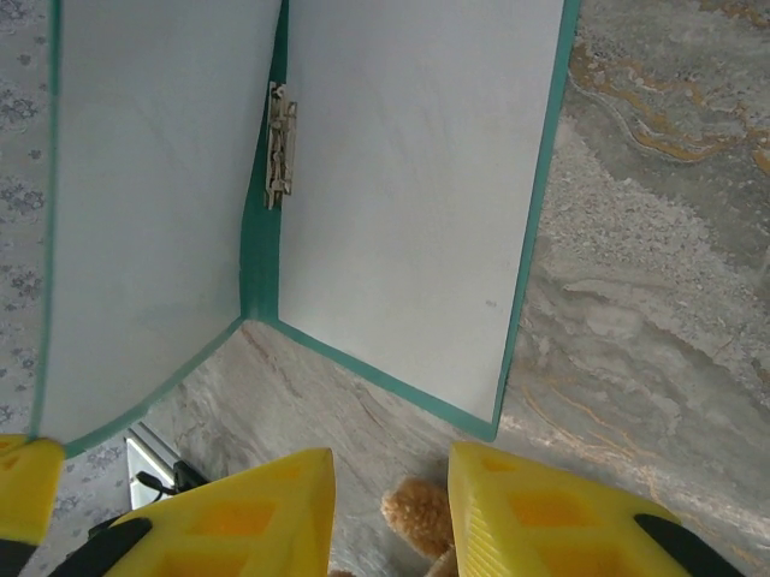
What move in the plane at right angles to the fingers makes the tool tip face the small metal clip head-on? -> 8.4 cm to the left / 1.7 cm up
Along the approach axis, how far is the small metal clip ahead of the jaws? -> 31.7 cm
